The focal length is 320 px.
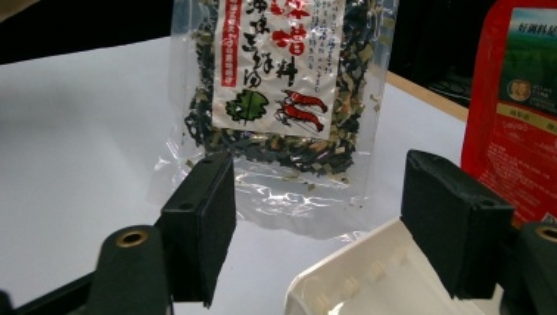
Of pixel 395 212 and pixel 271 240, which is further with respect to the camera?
pixel 395 212

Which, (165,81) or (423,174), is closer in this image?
(423,174)

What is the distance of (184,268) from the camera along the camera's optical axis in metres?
0.07

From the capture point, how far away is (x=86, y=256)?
25.2 cm

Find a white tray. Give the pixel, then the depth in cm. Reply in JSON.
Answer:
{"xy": [363, 284], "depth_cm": 22.8}

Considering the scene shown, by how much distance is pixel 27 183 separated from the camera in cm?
30.9

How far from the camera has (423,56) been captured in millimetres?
1598

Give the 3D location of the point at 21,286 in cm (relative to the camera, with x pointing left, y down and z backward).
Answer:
(18.1, 9.1, -23.4)

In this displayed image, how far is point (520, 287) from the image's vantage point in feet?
0.21

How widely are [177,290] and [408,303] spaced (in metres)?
0.20

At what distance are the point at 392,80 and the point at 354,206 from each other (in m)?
0.31

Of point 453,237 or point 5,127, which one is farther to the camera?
point 5,127

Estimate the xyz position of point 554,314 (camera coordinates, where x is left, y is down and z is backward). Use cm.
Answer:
(-4.3, 2.4, -4.8)

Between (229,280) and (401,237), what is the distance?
0.429ft

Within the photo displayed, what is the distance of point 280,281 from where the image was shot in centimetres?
23.9

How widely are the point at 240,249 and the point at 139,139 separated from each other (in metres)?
0.19

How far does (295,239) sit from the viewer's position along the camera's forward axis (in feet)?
0.88

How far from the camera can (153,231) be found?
70mm
